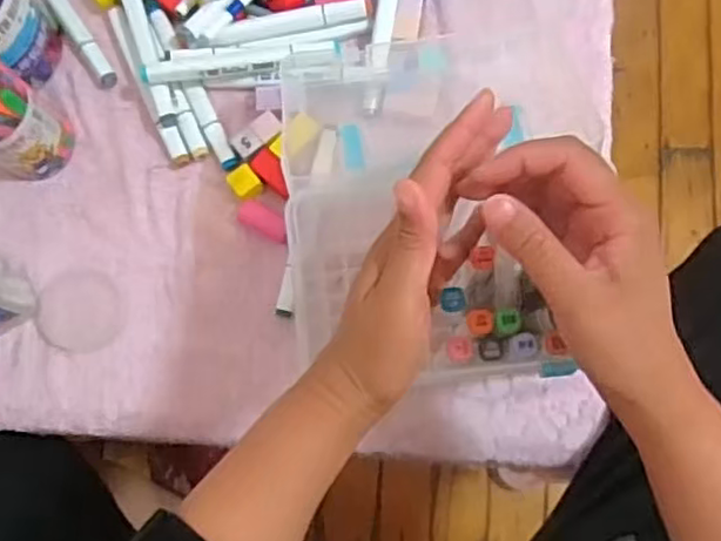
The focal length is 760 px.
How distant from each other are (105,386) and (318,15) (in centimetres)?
32.9

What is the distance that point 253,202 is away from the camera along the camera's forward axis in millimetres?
575

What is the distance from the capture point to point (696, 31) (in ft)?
3.731

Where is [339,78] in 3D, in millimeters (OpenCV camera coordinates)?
(-16, -149, 589)

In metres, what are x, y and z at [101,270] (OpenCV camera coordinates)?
(-0.200, 0.000, 0.587)

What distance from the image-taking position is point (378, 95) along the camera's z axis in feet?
1.943

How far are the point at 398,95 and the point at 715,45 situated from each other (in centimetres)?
76.1

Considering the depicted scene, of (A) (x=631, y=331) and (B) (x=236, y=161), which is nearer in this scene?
(A) (x=631, y=331)

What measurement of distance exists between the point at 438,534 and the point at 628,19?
2.558 ft

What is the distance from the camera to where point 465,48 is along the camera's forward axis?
605 millimetres

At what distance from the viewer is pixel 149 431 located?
0.567 meters

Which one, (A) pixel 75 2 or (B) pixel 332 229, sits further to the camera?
(A) pixel 75 2

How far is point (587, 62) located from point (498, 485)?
603mm

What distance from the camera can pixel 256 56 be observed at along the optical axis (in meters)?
0.595

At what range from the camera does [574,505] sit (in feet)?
1.688

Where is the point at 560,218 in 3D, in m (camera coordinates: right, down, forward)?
(0.104, -0.027, 0.397)

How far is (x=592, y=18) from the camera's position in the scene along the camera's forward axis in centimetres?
60.6

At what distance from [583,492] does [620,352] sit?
220 millimetres

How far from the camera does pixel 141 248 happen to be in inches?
23.26

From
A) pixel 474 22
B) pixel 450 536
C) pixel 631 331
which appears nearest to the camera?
pixel 631 331

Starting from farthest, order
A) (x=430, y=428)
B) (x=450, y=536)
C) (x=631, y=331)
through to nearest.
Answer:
(x=450, y=536), (x=430, y=428), (x=631, y=331)
